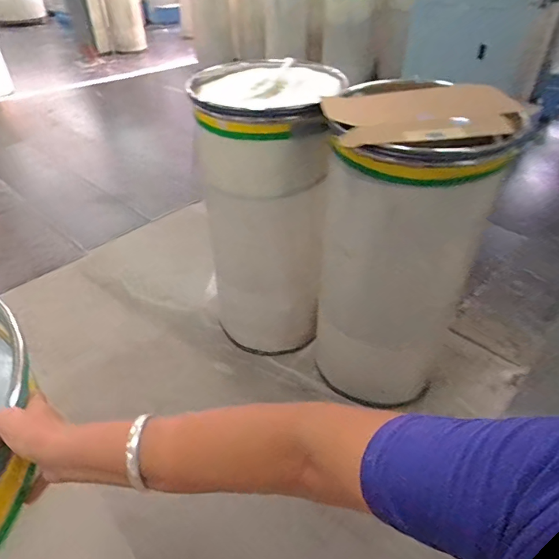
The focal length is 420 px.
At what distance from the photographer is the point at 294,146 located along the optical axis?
1.367 meters

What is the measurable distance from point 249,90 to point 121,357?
122.9cm

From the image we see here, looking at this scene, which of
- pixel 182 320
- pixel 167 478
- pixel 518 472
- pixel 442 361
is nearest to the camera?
pixel 518 472

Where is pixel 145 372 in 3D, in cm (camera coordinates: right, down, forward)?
(-58.9, 40.7, 185.0)

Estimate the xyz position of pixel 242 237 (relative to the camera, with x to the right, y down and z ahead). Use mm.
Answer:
(-158, -177, 1786)

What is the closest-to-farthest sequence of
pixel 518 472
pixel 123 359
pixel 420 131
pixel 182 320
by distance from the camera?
pixel 518 472 < pixel 420 131 < pixel 123 359 < pixel 182 320

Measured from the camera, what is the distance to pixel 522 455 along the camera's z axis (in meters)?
0.264

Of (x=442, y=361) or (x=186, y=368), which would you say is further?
(x=186, y=368)

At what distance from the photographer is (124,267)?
8.012ft

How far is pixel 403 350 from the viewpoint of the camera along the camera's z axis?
1526 mm

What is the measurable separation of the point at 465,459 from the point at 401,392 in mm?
1468

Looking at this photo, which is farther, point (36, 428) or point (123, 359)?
point (123, 359)

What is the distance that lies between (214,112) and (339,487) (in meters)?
1.191

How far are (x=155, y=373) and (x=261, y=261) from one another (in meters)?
0.680

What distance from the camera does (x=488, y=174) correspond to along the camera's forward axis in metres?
1.033

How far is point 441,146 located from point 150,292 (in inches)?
68.52

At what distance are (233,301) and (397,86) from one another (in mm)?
1113

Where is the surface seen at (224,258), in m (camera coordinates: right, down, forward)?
(-0.241, -0.093, 1.865)

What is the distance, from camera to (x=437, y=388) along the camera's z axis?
64.98 inches

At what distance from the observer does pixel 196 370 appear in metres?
1.865

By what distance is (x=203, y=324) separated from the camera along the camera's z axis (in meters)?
2.141

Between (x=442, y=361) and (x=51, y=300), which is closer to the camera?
(x=442, y=361)

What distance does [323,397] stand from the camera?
72.63 inches
